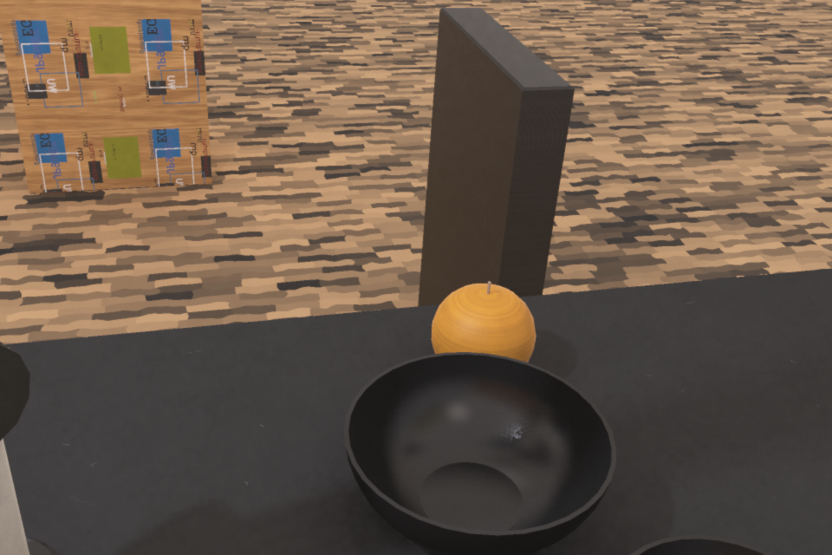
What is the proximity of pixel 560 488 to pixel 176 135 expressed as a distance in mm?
2139

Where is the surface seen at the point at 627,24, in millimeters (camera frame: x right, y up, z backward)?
(1036, 1240, -4434)

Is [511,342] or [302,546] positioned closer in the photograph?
[302,546]

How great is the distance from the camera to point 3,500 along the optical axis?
0.454 meters

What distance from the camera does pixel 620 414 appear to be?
709 mm

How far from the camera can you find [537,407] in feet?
2.137

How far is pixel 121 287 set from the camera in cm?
213.7

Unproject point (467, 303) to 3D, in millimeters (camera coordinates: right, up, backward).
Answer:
(40, -20, -696)

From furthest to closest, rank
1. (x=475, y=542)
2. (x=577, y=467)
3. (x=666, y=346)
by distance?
1. (x=666, y=346)
2. (x=577, y=467)
3. (x=475, y=542)

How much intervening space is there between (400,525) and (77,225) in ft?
6.792

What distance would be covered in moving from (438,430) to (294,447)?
10.5cm

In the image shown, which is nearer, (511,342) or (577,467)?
(577,467)

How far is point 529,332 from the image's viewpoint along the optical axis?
0.701m

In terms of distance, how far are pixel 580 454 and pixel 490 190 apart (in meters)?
0.982

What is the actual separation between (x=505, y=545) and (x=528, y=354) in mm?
212

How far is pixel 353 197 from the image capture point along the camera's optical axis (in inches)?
103.23

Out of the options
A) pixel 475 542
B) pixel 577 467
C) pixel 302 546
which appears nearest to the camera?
pixel 475 542

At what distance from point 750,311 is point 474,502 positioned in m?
0.384

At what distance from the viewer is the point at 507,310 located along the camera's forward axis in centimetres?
69.3

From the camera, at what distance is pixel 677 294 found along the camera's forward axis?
2.853ft

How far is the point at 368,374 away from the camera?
0.733 m

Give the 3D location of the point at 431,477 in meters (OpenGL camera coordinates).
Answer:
(0.011, -0.139, -0.630)

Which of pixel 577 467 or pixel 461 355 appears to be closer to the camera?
pixel 577 467
